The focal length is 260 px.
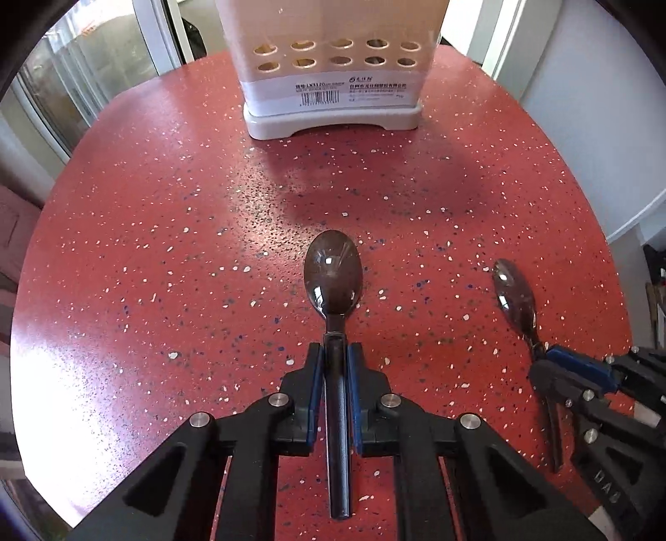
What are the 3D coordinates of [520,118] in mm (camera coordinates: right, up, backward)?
(249, 224, -223)

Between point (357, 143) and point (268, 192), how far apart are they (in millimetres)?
83

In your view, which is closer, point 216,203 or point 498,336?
point 498,336

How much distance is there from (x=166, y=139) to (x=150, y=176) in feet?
0.189

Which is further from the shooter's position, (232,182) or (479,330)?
(232,182)

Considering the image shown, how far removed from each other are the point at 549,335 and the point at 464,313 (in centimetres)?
7.6

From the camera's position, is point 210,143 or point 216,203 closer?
point 216,203

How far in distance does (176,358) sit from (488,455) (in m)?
0.157

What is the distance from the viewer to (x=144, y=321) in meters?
0.134

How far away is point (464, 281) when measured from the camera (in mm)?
145

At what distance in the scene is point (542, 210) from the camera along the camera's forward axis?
0.167 meters

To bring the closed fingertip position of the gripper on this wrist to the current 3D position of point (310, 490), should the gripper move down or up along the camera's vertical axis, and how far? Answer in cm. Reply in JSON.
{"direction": "down", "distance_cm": 7.5}

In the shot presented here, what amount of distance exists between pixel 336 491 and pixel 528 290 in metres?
0.160

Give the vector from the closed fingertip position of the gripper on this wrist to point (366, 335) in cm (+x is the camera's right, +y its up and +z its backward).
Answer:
(1.7, 0.8, -0.3)

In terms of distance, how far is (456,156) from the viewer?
183 millimetres

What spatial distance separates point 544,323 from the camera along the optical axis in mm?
134

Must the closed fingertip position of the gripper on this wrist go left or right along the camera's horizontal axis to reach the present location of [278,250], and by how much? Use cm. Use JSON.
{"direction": "left", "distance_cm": 3.4}

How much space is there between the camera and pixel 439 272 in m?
0.146

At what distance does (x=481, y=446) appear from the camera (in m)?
0.053

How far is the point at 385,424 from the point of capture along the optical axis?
7.1cm

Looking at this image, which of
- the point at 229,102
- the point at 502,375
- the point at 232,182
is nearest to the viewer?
the point at 502,375

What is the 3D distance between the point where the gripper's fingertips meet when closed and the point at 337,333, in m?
0.011

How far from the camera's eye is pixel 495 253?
0.497 ft

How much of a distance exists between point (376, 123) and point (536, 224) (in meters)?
0.159

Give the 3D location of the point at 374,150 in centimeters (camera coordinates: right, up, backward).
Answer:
(3.1, 10.6, -18.2)

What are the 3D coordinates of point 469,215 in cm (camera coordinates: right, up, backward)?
(9.6, 4.9, -16.1)

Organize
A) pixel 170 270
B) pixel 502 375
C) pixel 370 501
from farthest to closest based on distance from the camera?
pixel 170 270 > pixel 502 375 > pixel 370 501
